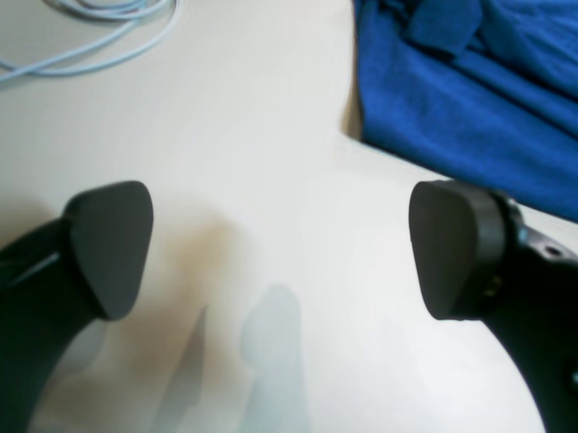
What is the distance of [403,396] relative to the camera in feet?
0.560

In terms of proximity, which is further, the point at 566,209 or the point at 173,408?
the point at 566,209

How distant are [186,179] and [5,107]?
0.428 ft

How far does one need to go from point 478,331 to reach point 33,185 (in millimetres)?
277

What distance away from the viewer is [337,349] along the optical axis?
17.7 centimetres

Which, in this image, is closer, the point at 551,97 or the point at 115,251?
the point at 115,251

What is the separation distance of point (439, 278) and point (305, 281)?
11.6 cm

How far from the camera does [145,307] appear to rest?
0.573 ft

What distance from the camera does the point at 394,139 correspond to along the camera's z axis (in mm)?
226

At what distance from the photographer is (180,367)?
0.165m

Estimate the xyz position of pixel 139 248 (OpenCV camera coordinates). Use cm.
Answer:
(-4.1, 0.9, 8.9)

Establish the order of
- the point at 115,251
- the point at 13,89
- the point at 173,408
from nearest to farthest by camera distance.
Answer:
the point at 115,251 → the point at 173,408 → the point at 13,89

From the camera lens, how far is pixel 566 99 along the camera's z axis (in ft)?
0.873

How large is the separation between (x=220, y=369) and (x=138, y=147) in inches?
5.70

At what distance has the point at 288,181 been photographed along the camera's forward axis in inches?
8.35

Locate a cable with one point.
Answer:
(65, 58)

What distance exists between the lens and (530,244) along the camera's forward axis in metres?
0.064

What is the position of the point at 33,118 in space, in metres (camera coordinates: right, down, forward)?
(-0.166, -0.064, 0.210)
